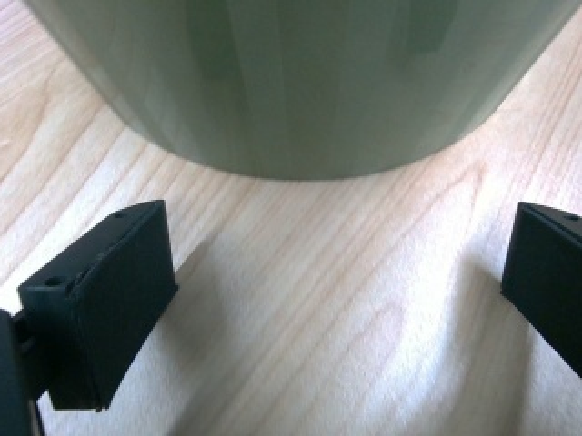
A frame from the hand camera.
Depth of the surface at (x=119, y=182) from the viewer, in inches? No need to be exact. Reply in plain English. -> That's 4 in.
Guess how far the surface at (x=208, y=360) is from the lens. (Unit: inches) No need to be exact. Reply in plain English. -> 4 in, roughly.
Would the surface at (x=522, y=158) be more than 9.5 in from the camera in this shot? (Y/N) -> N
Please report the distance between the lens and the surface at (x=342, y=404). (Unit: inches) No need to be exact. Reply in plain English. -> Roughly 3 in.
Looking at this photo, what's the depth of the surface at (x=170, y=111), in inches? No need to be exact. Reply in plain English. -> I'd estimate 4 in.
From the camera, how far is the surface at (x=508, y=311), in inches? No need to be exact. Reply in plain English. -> I'd estimate 4 in.
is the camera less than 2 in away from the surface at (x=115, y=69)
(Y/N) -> N
